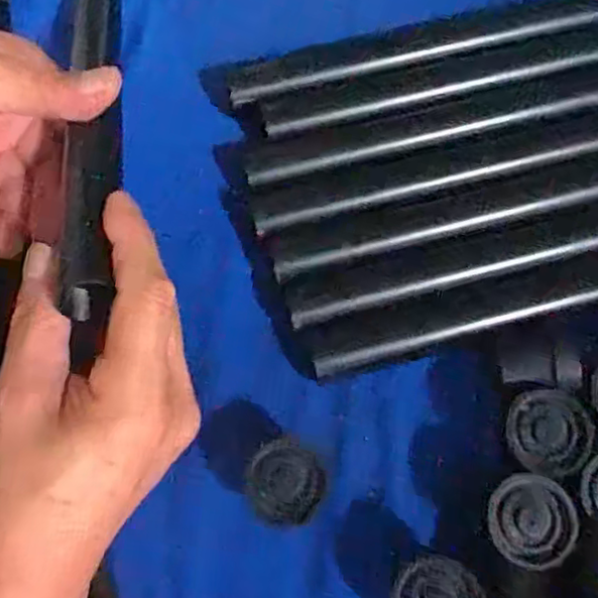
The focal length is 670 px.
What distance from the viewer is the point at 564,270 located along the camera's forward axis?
317 millimetres

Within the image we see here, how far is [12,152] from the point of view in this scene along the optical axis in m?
0.331

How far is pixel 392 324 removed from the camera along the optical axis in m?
0.310

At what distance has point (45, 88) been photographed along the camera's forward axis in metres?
0.284

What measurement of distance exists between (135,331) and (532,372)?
172mm

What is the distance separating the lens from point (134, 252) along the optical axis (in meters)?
0.250

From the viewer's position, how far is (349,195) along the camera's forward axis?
33.1cm

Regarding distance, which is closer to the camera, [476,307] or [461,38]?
[476,307]

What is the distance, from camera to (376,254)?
322 millimetres

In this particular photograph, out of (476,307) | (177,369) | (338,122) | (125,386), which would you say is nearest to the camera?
(125,386)

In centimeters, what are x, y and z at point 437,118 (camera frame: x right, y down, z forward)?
(7.2, -9.4, 34.5)

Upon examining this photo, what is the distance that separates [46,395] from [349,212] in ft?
0.539

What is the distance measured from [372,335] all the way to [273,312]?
0.047 metres

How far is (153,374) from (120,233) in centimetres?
5.6

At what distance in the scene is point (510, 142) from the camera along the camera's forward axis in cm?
34.0

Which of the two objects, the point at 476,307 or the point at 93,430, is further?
the point at 476,307

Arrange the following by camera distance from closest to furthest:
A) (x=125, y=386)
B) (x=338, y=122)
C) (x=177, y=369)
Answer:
(x=125, y=386)
(x=177, y=369)
(x=338, y=122)

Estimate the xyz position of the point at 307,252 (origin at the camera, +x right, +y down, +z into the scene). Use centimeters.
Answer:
(0.4, -2.2, 32.0)

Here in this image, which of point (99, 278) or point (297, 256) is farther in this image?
point (297, 256)

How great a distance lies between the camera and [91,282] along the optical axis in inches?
10.36

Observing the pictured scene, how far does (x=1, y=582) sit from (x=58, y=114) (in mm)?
186

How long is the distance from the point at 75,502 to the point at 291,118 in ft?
0.688

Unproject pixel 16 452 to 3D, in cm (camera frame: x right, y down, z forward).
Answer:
(-9.7, 5.2, 23.1)
